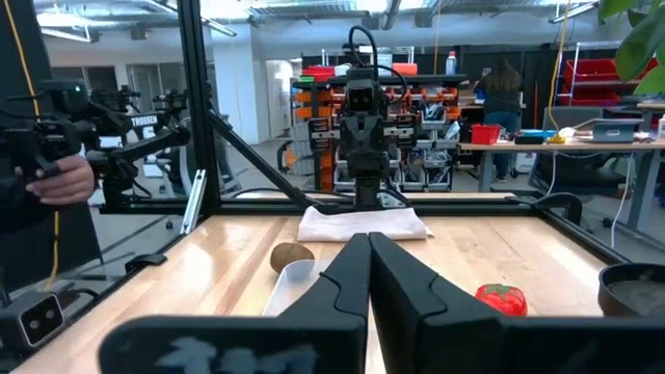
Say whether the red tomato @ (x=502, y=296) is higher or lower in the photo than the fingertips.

In the photo, the red tomato @ (x=502, y=296) appears lower than the fingertips.

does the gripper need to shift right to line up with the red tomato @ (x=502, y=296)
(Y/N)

Y

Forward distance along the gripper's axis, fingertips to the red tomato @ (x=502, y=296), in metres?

The red tomato @ (x=502, y=296) is 0.199 m ahead.

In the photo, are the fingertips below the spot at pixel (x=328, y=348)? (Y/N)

N.

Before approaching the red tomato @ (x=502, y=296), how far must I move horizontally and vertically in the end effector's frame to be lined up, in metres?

Shift 0.169 m right and 0.179 m down.

